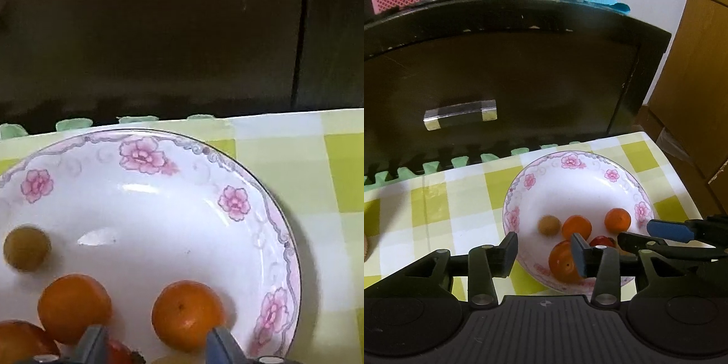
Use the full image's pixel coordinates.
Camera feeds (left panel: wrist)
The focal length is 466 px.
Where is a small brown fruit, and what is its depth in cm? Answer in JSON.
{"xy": [25, 248], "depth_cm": 24.5}
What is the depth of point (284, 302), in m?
0.194
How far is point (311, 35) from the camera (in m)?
0.239
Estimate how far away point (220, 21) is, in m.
0.243
